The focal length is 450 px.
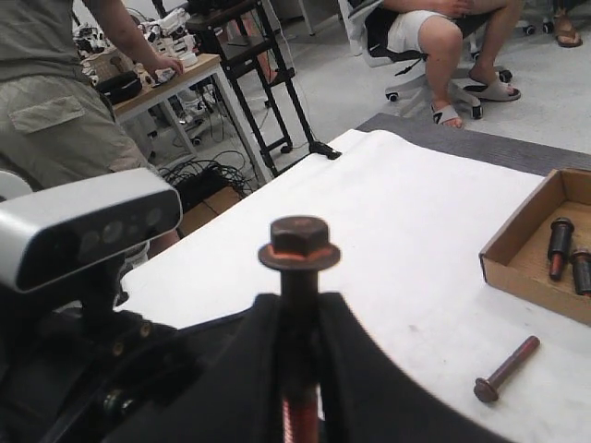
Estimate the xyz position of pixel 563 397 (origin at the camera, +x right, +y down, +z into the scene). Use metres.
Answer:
(0.201, 0.147, 0.344)

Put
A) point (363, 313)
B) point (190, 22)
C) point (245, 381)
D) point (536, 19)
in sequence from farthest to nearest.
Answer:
point (536, 19), point (190, 22), point (363, 313), point (245, 381)

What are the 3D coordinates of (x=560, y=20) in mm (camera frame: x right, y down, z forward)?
(1491, -1021, 2581)

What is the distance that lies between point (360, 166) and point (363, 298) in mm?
280

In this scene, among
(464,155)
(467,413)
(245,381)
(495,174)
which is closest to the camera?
(245,381)

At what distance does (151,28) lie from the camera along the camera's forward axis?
1.930 metres

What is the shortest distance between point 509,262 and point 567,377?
0.425 feet

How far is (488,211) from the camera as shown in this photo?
536mm

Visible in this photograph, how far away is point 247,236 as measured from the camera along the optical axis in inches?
26.46

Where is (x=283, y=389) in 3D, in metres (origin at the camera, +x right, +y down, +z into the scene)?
(-0.003, 0.047, 0.114)

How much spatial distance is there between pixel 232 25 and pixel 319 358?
228.3 centimetres

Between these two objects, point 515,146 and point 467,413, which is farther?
point 515,146

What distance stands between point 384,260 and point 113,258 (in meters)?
0.395

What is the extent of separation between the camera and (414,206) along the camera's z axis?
23.30 inches

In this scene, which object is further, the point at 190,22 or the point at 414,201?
the point at 190,22

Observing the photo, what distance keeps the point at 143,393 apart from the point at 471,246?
417 millimetres

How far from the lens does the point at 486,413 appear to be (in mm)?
354

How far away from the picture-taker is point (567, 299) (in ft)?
1.249

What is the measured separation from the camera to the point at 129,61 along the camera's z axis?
185.7 cm

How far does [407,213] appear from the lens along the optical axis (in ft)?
1.919

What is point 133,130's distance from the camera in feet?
10.167

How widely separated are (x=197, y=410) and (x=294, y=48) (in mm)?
4589

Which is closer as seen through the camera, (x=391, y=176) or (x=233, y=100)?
(x=391, y=176)
